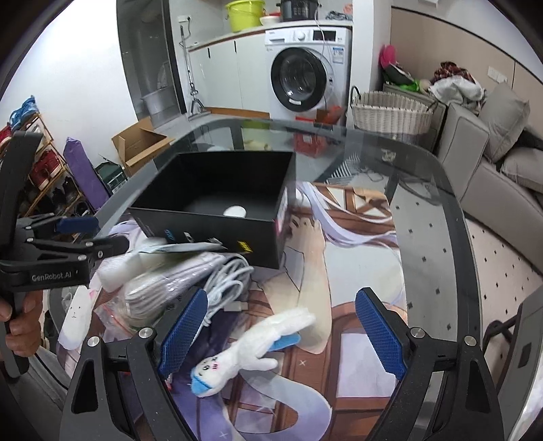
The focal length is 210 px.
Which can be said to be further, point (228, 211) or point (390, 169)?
point (390, 169)

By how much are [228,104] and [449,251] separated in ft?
7.309

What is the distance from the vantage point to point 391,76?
930mm

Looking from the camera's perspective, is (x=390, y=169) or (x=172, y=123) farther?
(x=172, y=123)

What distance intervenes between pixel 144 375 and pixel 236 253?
157 mm

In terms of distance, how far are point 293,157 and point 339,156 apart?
31.6 cm

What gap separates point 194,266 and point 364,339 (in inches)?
6.63

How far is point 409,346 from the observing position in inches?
2.40

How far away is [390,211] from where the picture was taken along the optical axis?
27.3cm

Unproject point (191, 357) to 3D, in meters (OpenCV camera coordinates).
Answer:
(-0.086, 0.117, 0.162)

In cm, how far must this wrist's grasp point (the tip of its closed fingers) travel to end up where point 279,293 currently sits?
8.0

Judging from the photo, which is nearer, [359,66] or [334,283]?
[334,283]

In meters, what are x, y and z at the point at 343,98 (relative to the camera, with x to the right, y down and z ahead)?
(0.402, -0.876, 1.082)

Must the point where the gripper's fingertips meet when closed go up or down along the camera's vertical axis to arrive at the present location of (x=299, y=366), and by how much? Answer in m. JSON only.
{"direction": "down", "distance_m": 0.079}

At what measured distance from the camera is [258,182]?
274 mm

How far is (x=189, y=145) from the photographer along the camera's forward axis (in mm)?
526

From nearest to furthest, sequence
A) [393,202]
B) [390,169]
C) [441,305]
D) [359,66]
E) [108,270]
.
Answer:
[108,270] → [441,305] → [393,202] → [390,169] → [359,66]

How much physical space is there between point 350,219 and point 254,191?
5.42 inches

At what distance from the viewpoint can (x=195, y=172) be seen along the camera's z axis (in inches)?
11.07

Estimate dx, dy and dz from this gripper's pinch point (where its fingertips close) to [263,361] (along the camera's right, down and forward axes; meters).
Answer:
(-0.015, 0.063, 0.013)

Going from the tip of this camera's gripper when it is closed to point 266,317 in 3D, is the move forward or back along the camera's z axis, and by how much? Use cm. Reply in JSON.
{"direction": "forward", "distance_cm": 6.1}

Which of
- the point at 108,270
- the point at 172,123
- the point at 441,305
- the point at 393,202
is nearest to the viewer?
the point at 108,270

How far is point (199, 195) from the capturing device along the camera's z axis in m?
0.306

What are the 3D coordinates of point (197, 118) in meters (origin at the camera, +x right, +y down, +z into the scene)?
(-0.950, -1.318, 1.955)

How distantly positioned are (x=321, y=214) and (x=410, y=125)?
962 mm

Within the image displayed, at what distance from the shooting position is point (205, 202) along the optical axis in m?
0.296

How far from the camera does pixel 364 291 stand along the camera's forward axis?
10.2 cm
